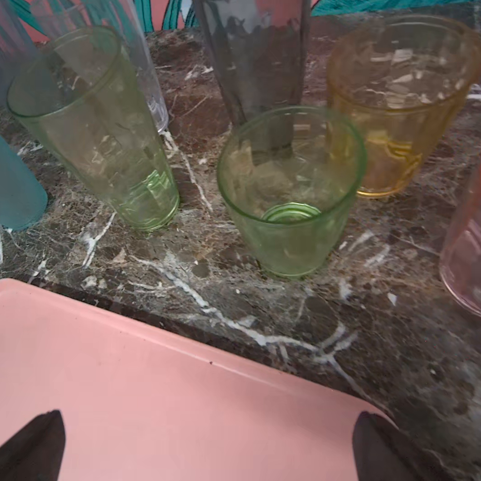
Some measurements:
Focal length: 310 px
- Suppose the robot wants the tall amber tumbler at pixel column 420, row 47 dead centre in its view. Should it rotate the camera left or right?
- Right.
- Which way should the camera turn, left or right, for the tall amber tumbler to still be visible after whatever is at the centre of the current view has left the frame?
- Right.
